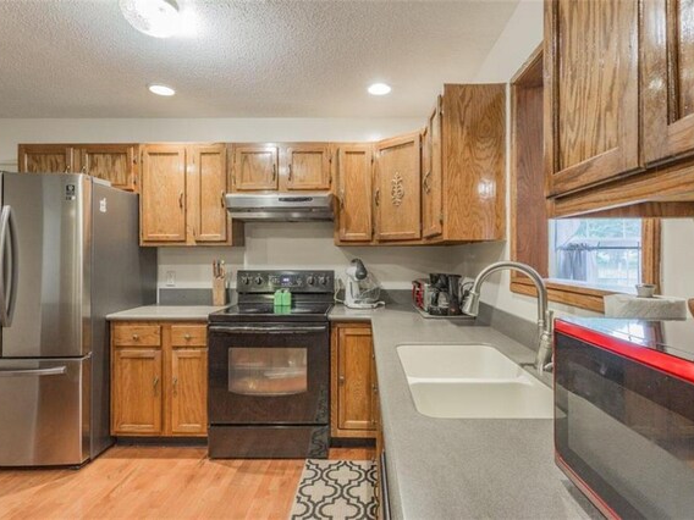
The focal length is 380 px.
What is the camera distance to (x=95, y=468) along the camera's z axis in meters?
2.30

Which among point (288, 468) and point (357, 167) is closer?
point (288, 468)

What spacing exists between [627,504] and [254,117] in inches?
126

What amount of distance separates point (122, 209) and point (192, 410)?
4.84ft

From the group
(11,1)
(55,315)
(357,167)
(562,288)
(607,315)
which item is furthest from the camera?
(357,167)

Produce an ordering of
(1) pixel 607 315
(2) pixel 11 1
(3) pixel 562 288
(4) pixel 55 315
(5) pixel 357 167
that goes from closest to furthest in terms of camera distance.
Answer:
(1) pixel 607 315, (3) pixel 562 288, (2) pixel 11 1, (4) pixel 55 315, (5) pixel 357 167

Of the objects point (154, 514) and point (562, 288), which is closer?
point (562, 288)

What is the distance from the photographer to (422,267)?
3.11 metres

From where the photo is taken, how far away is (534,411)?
118 centimetres

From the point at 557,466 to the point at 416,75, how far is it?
227cm

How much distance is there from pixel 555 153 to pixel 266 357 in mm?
2046

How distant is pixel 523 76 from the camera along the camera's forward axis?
1680mm

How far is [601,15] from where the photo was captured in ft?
1.99

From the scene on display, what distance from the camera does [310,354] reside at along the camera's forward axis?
2371 millimetres

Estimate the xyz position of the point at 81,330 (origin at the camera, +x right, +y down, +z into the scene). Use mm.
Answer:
(-1590, 421, 2281)

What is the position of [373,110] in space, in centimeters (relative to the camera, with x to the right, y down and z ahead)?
(21, -116, 292)

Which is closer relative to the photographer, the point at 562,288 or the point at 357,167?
the point at 562,288

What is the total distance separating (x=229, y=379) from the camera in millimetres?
2382

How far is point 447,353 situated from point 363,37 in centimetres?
164

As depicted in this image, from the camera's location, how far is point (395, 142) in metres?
2.64

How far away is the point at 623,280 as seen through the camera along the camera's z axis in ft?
4.61

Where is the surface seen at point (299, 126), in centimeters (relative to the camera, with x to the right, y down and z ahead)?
(-39, -110, 311)

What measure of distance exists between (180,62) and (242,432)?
7.43ft
